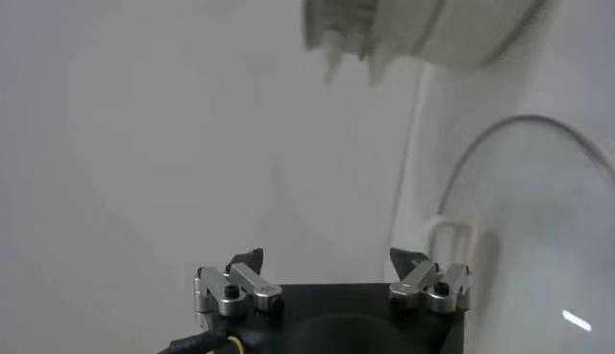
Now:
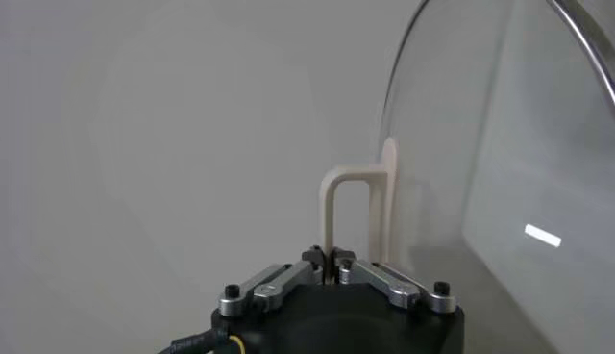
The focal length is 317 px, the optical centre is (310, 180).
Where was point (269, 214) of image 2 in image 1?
[228, 257]
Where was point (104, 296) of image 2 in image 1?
[74, 318]
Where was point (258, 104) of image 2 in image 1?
[229, 170]
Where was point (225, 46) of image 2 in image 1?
[211, 127]
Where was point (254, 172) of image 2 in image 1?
[220, 222]
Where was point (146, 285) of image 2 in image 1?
[114, 310]
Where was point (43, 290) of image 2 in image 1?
[21, 307]
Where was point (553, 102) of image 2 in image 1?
[422, 192]
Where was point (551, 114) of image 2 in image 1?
[421, 200]
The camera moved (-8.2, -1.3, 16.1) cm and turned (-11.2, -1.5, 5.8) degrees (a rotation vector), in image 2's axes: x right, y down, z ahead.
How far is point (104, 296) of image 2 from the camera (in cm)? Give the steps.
Same point in image 1: (74, 318)
Lens distortion: small
Without the rotation = (74, 318) rotated by (11.2, 1.5, -5.8) degrees = (113, 268)
Disparity in y = 268 - 296 = -28 px
Pixels from centre = 268 - 180 = 88 px
Depth = (focal length * move down - pixels from centre * move ahead) / disparity = (317 * (-1.3) - 88 * 16.1) / (-28) = (-412.1 - 1416.8) / (-28) = -1828.9 / (-28) = 65.3 cm
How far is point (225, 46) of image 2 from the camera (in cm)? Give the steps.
Same point in image 1: (211, 127)
Lens distortion: small
Without the rotation = (211, 127) rotated by (11.2, 1.5, -5.8) degrees = (207, 72)
Disparity in y = 72 - 46 = 26 px
Pixels from centre = 72 - 180 = -108 px
Depth = (focal length * move down - pixels from centre * move ahead) / disparity = (317 * (-1.3) - (-108) * 16.1) / 26 = (-412.1 - (-1738.8)) / 26 = 1326.7 / 26 = 51.0 cm
